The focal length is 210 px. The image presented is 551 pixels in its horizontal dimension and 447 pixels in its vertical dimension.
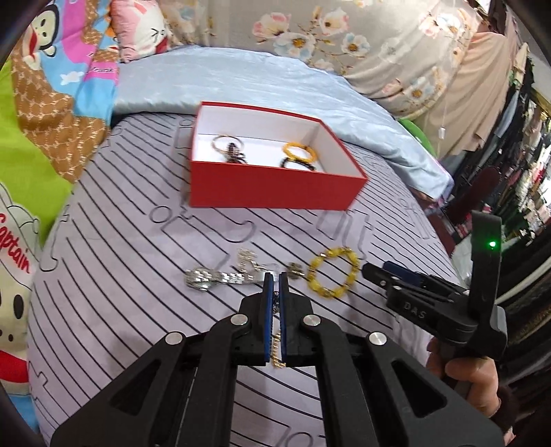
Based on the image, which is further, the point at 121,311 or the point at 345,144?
the point at 345,144

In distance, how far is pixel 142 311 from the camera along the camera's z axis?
14.9cm

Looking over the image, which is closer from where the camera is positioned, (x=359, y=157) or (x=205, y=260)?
(x=205, y=260)

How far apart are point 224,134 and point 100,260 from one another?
0.290 meters

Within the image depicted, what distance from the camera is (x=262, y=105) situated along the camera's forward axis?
0.409 metres

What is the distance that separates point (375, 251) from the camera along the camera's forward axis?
11.04 inches

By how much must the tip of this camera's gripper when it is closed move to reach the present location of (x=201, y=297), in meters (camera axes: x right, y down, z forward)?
(-0.068, 0.034, 0.048)

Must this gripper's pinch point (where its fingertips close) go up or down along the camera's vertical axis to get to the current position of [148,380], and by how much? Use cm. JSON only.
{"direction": "down", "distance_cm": 1.9}

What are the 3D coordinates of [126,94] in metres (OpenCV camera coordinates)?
(-0.322, -0.280, 0.309)

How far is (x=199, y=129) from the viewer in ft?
1.083

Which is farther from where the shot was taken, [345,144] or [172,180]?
[345,144]

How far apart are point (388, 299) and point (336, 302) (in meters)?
0.074

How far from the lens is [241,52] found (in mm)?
804

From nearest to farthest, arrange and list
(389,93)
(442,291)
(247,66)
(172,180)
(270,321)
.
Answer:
(270,321)
(442,291)
(172,180)
(247,66)
(389,93)

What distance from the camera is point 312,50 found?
868 mm

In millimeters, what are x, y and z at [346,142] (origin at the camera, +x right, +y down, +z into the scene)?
(182, -208, 495)

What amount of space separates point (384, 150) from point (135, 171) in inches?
23.59

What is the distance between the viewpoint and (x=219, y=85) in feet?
1.424

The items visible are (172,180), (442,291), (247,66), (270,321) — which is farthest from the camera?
(247,66)

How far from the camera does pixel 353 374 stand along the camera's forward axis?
0.160ft

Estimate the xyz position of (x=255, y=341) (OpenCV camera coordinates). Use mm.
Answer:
(-8, 44, 71)

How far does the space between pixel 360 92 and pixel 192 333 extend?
4.591 feet

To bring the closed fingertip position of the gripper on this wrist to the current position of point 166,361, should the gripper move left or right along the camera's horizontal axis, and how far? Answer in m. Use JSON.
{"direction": "left", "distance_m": 0.036}

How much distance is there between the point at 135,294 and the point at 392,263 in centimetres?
28.5

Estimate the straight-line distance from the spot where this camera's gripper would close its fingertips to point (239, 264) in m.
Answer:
0.089

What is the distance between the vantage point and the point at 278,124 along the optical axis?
0.362 m
